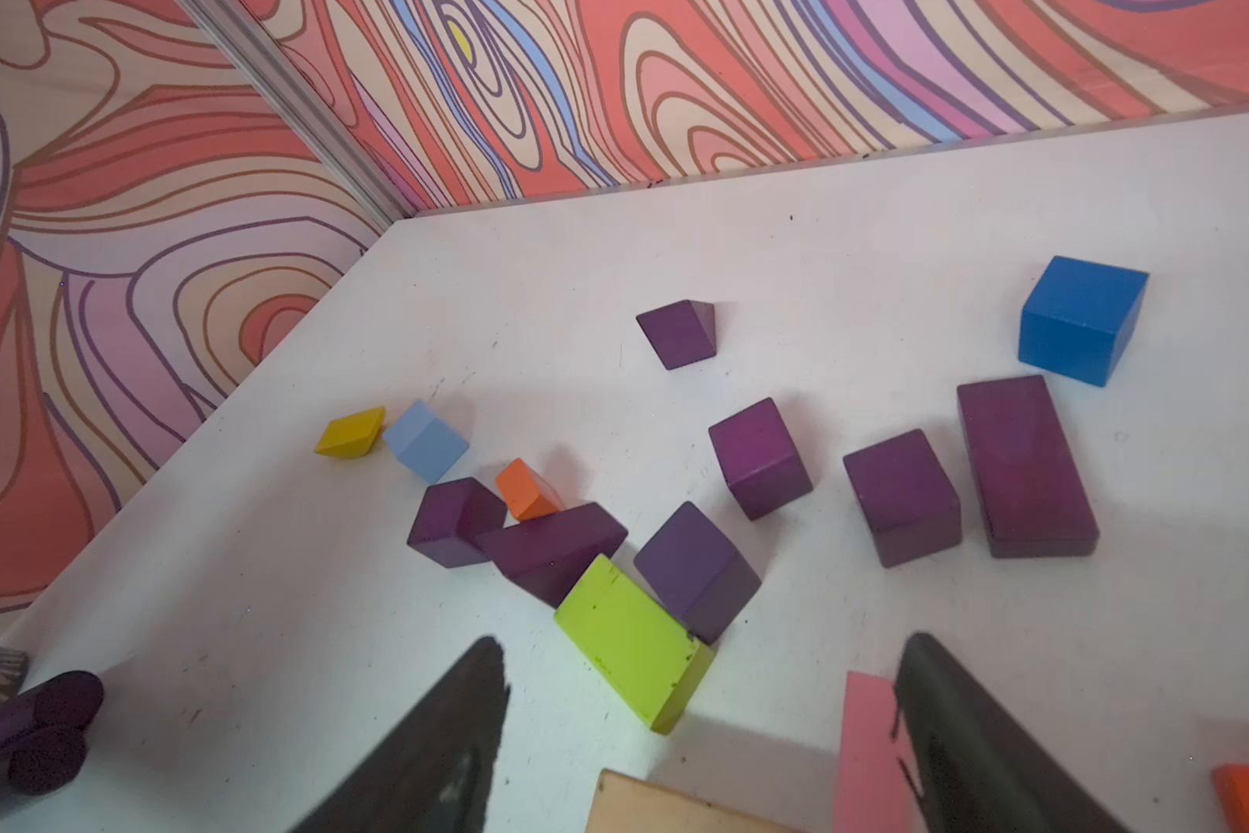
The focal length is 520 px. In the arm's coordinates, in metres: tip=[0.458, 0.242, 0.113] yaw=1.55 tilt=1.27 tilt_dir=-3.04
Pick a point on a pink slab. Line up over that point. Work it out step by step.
Pink slab: at (864, 751)
Where the gripper would land: (817, 777)
Offset right in the picture ~ 0.019 m
Offset up in the picture ~ -0.001 m
Picture right, in the arm's axes = (cos(yaw), sin(yaw)) = (cos(1.55), sin(1.55)) = (0.021, 1.000)
Picture up, in the arm's axes = (-sin(yaw), cos(yaw)) = (-1.000, 0.021)
Move = offset right * picture right + offset up * picture up = 0.019 * (0.021, 1.000) + (-0.001) * (-1.000, 0.021) = (0.001, 0.019) m
Target = tip + move = (0.458, 0.242) + (0.001, 0.019) = (0.459, 0.261) m
Distance to move = sqrt(0.001**2 + 0.019**2) = 0.019 m
Already lined up (within 0.02 m)? 0.019 < 0.02, so yes
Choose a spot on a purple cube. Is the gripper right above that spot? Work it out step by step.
Purple cube: at (695, 564)
Where the gripper would land: (817, 777)
Offset right in the picture ~ -0.029 m
Offset up in the picture ~ 0.054 m
Picture right, in the arm's axes = (cos(yaw), sin(yaw)) = (cos(1.55), sin(1.55)) = (0.021, 1.000)
Picture up, in the arm's axes = (-sin(yaw), cos(yaw)) = (-1.000, 0.021)
Move = offset right * picture right + offset up * picture up = -0.029 * (0.021, 1.000) + 0.054 * (-1.000, 0.021) = (-0.055, -0.028) m
Target = tip + move = (0.458, 0.242) + (-0.055, -0.028) = (0.403, 0.214) m
Distance to move = sqrt((-0.055)**2 + (-0.028)**2) = 0.062 m
Lined up (within 0.02 m)? 0.062 >= 0.02, so no
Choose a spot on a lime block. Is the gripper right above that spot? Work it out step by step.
Lime block: at (629, 642)
Where the gripper would land: (817, 777)
Offset right in the picture ~ -0.062 m
Offset up in the picture ~ 0.039 m
Picture right, in the arm's axes = (cos(yaw), sin(yaw)) = (cos(1.55), sin(1.55)) = (0.021, 1.000)
Picture up, in the arm's axes = (-sin(yaw), cos(yaw)) = (-1.000, 0.021)
Move = offset right * picture right + offset up * picture up = -0.062 * (0.021, 1.000) + 0.039 * (-1.000, 0.021) = (-0.040, -0.061) m
Target = tip + move = (0.458, 0.242) + (-0.040, -0.061) = (0.418, 0.181) m
Distance to move = sqrt((-0.040)**2 + (-0.061)**2) = 0.073 m
Lined up (within 0.02 m)? 0.073 >= 0.02, so no
